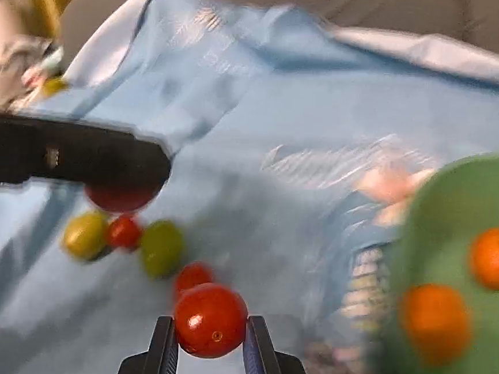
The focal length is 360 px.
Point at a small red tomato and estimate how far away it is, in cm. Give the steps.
Pixel: (211, 319)
Opposite edges: (205, 283), (217, 357)
Size in pixels = √((217 - 205)² + (357 - 283)²) = 75 px
Actual size ≈ 2.5 cm
Distance = focal length × actual size / size in pixels = 360 × 2.5 / 75 = 12.0 cm
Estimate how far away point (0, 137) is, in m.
0.069
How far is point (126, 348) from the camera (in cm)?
21.6
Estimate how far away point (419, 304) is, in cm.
15.8
